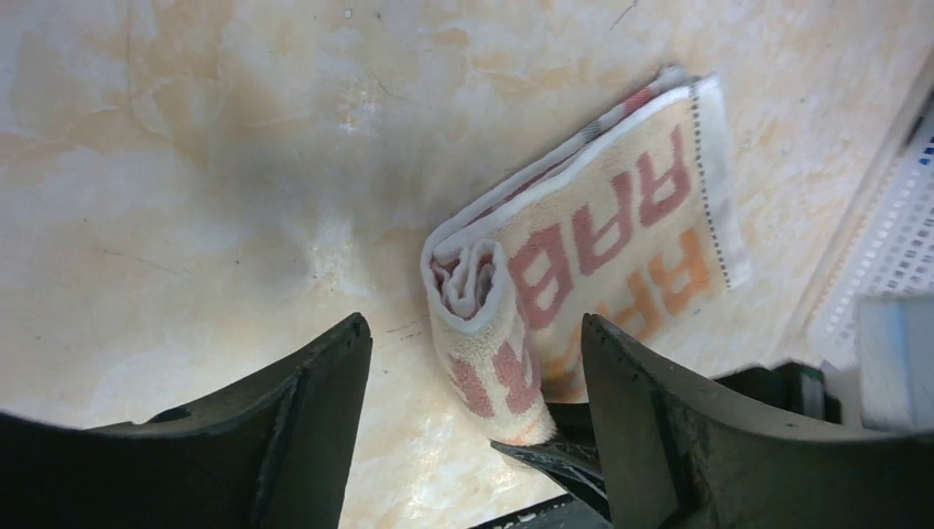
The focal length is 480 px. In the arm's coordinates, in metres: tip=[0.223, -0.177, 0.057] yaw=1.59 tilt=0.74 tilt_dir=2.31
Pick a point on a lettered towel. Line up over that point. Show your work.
Lettered towel: at (601, 234)
Going straight down, the gripper lands at: (426, 289)
Gap right in the picture ~ 0.097 m
Gap up in the picture ~ 0.000 m
Picture right, in the arm's axes = (cos(yaw), sin(yaw)) = (cos(1.59), sin(1.59)) = (-0.019, 1.000)
Picture up, in the arm's axes = (-sin(yaw), cos(yaw)) = (-1.000, -0.019)
Move = gap right * picture right + gap up * picture up = 0.097 * (-0.019, 1.000) + 0.000 * (-1.000, -0.019) = (-0.002, 0.097) m
Target = tip + move = (0.223, -0.177) + (-0.002, 0.097) = (0.221, -0.080) m
Length of the move = sqrt((-0.002)**2 + 0.097**2) = 0.097 m
Lined up before the move (within 0.02 m)? 0.097 >= 0.02, so no
